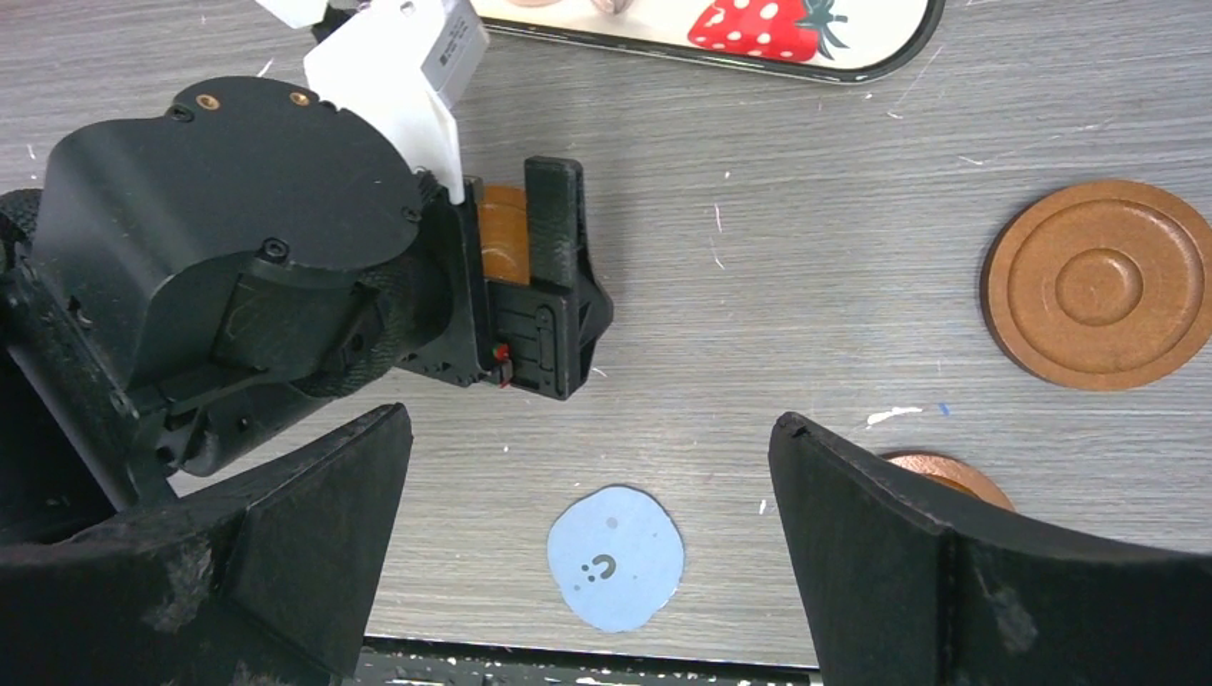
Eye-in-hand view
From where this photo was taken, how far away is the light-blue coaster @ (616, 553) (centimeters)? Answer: 37.7 centimeters
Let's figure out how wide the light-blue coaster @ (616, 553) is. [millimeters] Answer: 82 millimeters
